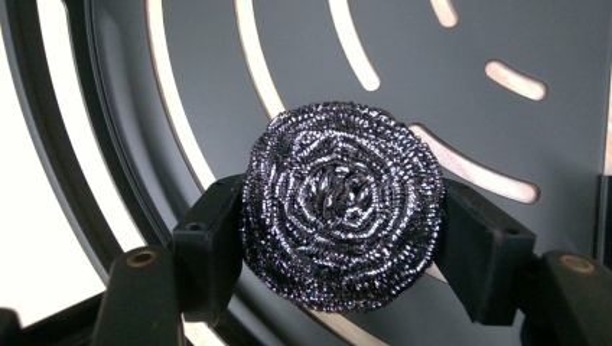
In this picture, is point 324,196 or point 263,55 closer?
point 324,196

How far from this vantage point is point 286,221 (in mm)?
71

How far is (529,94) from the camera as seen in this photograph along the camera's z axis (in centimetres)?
12.2

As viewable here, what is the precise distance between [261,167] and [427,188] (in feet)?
0.131

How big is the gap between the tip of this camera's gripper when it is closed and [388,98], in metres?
0.048

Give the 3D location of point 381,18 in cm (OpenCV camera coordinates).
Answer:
(3.2, -6.4, 12.8)

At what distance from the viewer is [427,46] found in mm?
126

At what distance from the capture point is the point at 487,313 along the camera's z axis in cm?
6.5

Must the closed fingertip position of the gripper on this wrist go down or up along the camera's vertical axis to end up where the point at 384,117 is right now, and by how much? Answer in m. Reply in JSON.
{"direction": "up", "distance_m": 0.022}

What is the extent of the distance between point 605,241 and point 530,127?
49mm

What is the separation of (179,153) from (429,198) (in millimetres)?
104

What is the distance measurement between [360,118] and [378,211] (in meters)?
0.022

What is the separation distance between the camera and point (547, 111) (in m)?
0.121

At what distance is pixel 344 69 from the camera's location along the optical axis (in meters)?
0.129

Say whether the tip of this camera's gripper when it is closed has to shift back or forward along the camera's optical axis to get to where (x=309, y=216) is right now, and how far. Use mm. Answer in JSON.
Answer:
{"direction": "back", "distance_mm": 43}

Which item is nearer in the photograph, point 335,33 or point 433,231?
point 433,231

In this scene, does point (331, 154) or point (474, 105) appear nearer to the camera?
point (331, 154)

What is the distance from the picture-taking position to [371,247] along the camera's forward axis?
6.8 cm

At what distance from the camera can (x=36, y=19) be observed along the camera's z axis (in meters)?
0.110

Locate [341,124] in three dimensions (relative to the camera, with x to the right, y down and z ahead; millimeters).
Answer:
(9, -12, 74)

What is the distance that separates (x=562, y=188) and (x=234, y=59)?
14.0cm

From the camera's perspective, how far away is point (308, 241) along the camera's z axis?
69 millimetres

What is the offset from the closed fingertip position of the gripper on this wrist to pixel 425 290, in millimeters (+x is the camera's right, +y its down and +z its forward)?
(38, 38, 11)

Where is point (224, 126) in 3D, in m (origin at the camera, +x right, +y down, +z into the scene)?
(-0.034, -0.020, 0.133)

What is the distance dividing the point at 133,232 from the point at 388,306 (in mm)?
113
